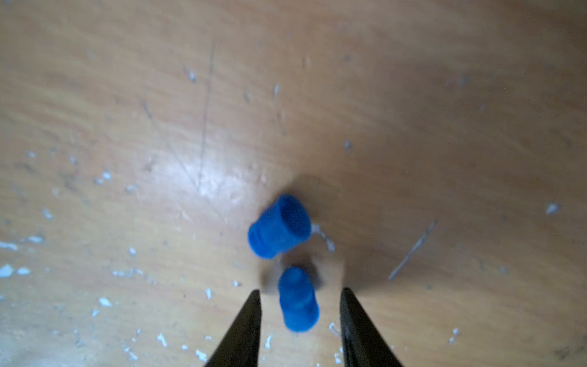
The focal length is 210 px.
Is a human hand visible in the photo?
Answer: No, none is visible.
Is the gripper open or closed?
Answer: The gripper is open.
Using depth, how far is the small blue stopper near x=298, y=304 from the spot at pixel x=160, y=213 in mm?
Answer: 62 mm.
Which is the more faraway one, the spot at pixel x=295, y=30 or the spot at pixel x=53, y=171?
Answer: The spot at pixel x=53, y=171.
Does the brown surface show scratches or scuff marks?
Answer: Yes, it does.
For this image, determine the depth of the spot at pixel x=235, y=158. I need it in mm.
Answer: 70 mm.
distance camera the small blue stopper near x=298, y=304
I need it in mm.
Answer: 81 mm.
